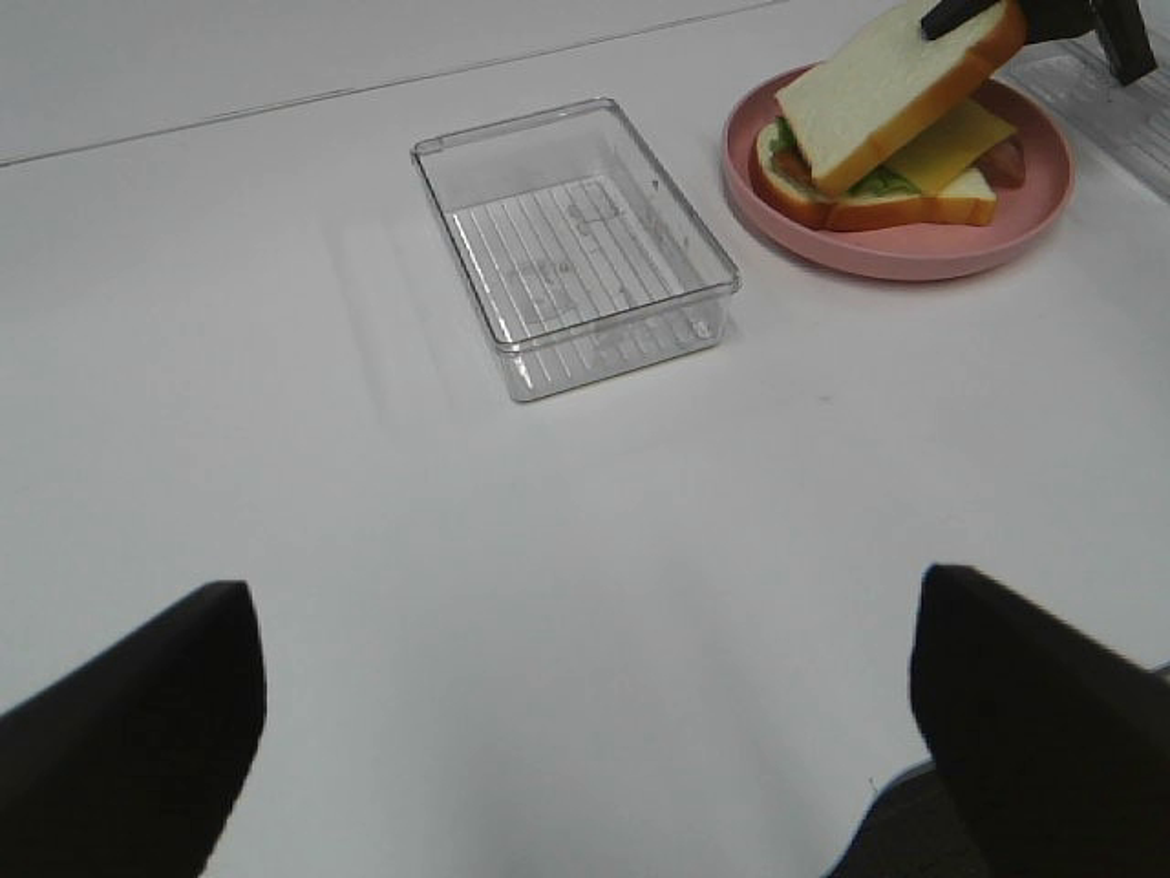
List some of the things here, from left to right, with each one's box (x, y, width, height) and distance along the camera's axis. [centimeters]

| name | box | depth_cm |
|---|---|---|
| clear plastic basket | [411, 99, 328, 302] | 54.7 |
| pink plate | [722, 68, 351, 214] | 53.5 |
| green lettuce | [848, 166, 72, 32] | 54.4 |
| yellow cheese slice | [885, 99, 130, 95] | 55.3 |
| clear plastic basket | [1002, 29, 168, 172] | 61.8 |

